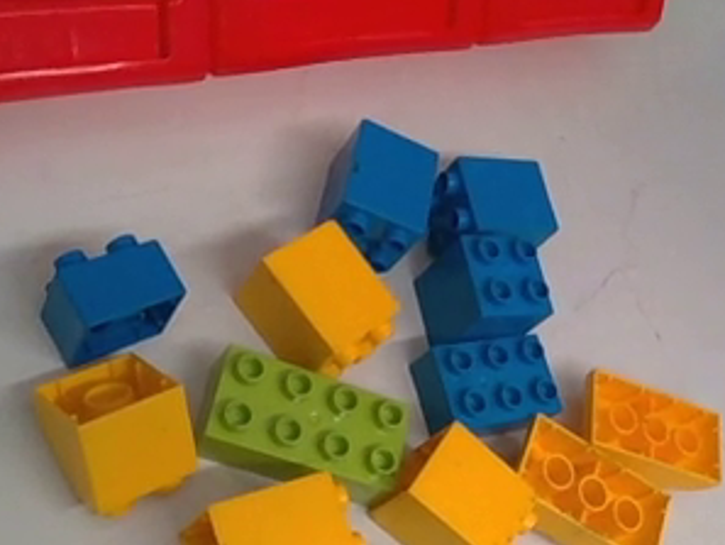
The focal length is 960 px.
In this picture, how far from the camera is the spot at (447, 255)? Its depth is about 34.9 centimeters.
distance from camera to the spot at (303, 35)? Estimated at 35.6 centimeters.
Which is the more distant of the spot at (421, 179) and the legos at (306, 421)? The spot at (421, 179), it's more distant.
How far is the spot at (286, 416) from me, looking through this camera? Estimated at 30.0 centimeters.
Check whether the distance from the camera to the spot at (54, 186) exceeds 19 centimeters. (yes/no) yes
